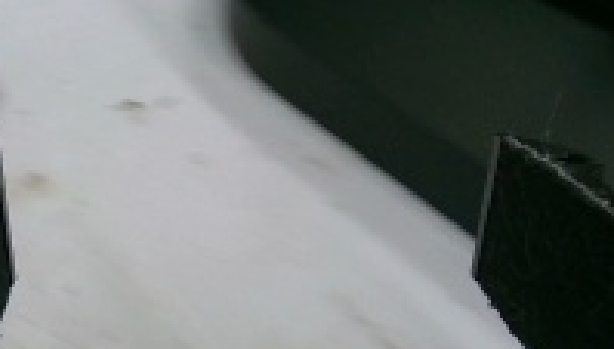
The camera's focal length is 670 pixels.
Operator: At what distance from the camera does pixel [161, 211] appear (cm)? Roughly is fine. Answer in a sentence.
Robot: The distance from the camera to pixel [161, 211] is 22 cm.
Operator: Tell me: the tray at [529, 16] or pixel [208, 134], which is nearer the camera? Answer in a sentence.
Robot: Depth-wise, of the tray at [529, 16] and pixel [208, 134], the nearer is pixel [208, 134].
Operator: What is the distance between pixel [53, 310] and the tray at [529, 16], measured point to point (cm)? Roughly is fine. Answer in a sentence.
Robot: Pixel [53, 310] and the tray at [529, 16] sit about 24 cm from each other.
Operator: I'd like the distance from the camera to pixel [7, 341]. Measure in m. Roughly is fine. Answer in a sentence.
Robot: Looking through the camera, pixel [7, 341] is about 0.18 m away.
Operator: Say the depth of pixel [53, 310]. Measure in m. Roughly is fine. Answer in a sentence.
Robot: The depth of pixel [53, 310] is 0.19 m.
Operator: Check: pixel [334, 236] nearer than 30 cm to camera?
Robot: yes
